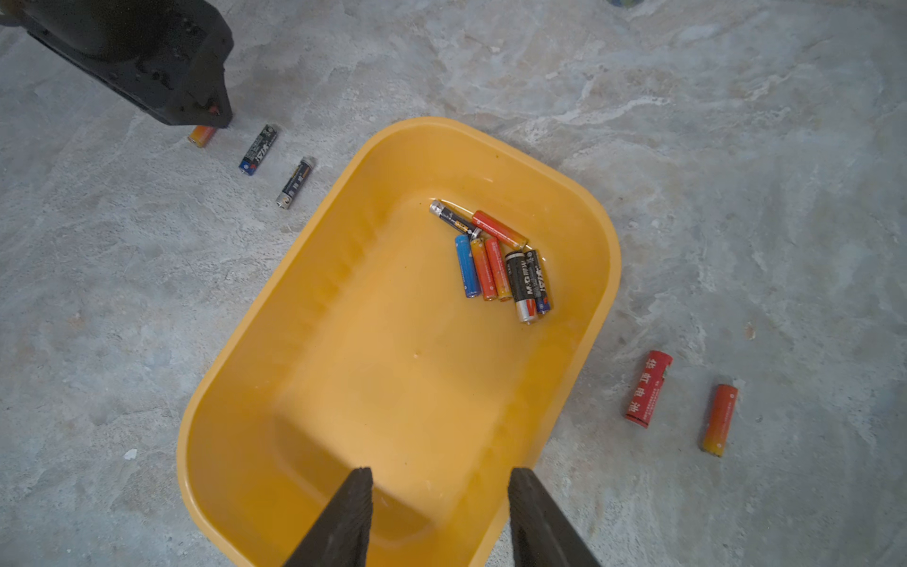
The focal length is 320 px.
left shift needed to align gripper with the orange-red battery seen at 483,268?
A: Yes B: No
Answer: B: No
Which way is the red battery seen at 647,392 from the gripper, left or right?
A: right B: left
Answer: A: right
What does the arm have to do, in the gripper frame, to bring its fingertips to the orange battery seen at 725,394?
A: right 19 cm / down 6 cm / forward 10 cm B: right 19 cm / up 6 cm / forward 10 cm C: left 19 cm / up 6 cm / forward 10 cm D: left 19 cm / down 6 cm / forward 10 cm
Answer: A: right 19 cm / down 6 cm / forward 10 cm
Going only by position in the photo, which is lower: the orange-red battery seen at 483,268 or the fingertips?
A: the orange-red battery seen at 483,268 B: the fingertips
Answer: B: the fingertips
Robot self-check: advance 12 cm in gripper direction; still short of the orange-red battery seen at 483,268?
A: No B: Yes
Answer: B: Yes
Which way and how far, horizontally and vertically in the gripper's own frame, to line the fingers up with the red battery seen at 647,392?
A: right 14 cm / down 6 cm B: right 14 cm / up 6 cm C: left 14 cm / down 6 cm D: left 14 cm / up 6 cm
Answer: A: right 14 cm / down 6 cm
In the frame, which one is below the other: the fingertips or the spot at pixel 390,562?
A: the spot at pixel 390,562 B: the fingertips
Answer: A: the spot at pixel 390,562
